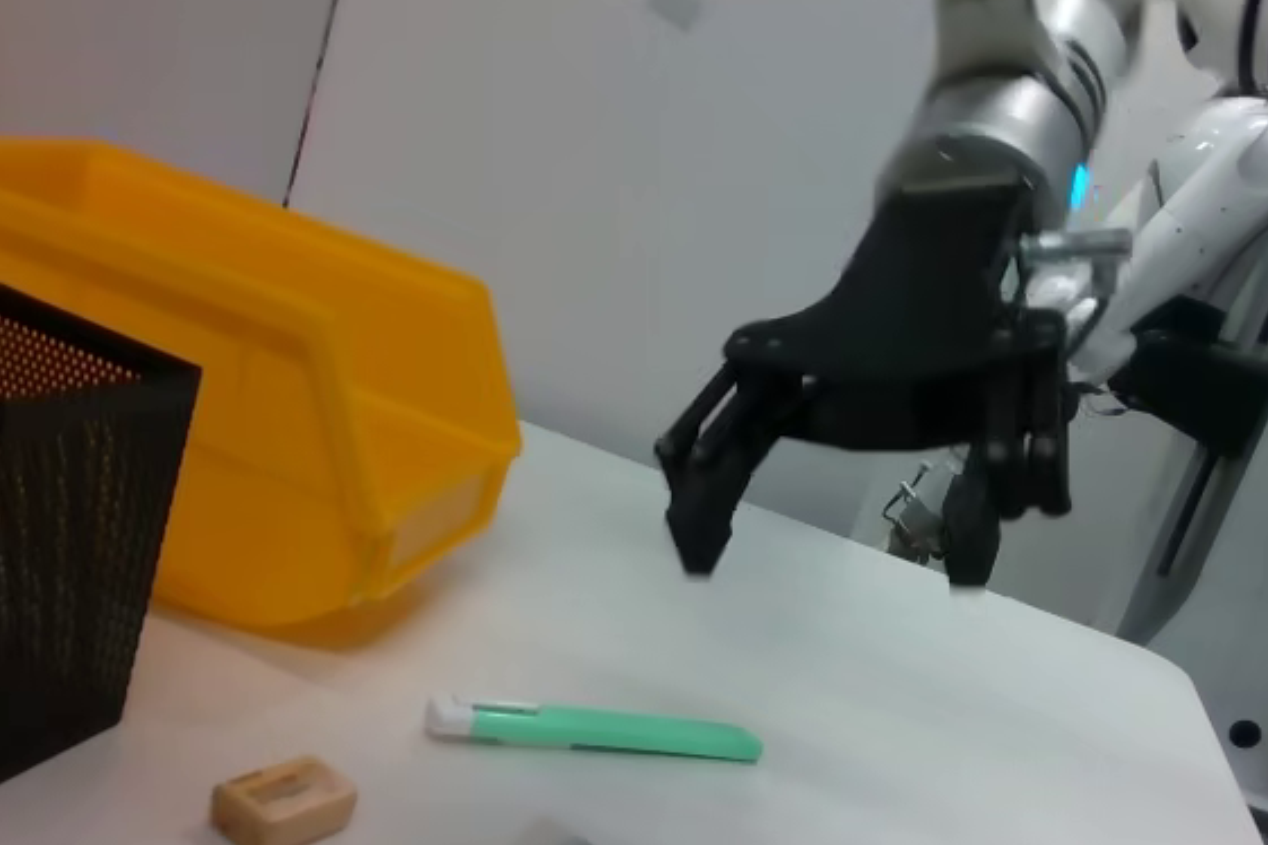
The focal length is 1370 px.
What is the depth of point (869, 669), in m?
0.622
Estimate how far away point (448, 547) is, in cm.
52.4
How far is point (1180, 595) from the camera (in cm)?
194.8
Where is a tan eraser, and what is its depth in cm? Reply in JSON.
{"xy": [276, 809], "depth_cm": 36.3}
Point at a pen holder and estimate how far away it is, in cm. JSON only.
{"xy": [80, 410], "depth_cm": 32.9}
